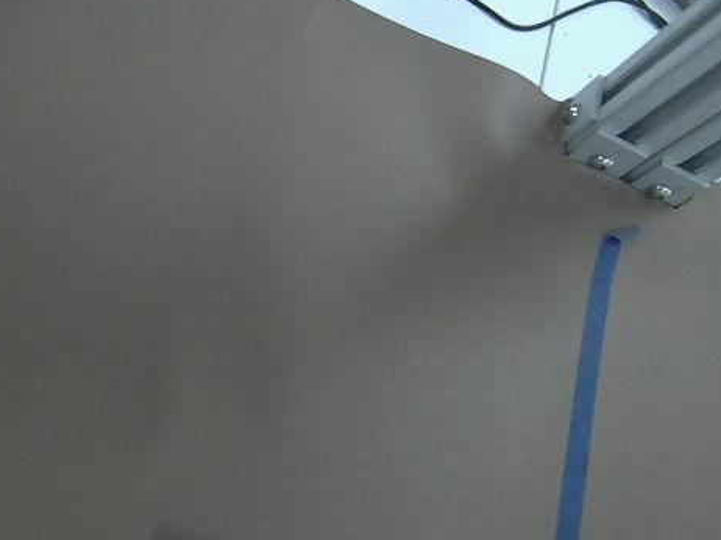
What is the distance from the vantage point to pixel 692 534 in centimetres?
29.1

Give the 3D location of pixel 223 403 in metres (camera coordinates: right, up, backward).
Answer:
(-0.045, -0.044, -0.240)

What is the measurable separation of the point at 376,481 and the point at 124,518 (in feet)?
0.273

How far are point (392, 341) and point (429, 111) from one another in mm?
106

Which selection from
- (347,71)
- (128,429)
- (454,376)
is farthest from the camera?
(347,71)

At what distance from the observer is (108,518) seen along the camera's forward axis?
216 millimetres

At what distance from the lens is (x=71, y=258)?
0.777 feet

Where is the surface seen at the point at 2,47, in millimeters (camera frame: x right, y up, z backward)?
(-128, 80, -253)

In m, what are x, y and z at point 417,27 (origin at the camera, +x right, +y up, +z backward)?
(0.037, 0.159, -0.472)

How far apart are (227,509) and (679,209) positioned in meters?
0.249

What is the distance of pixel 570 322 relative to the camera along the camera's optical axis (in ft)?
0.998

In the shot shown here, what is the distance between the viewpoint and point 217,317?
0.249 meters

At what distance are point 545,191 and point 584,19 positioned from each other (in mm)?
274

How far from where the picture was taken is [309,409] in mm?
250

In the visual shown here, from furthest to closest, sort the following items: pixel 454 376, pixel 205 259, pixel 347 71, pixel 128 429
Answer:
pixel 347 71 > pixel 454 376 > pixel 205 259 > pixel 128 429

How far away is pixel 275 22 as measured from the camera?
11.84 inches

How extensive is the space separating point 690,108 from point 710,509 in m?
0.160

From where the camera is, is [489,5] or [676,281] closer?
[676,281]

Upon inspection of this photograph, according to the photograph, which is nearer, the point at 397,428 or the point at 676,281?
the point at 397,428

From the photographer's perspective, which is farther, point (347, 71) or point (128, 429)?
point (347, 71)

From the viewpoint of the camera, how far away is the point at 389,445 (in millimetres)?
256

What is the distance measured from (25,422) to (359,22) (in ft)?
0.691

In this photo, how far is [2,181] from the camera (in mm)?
237
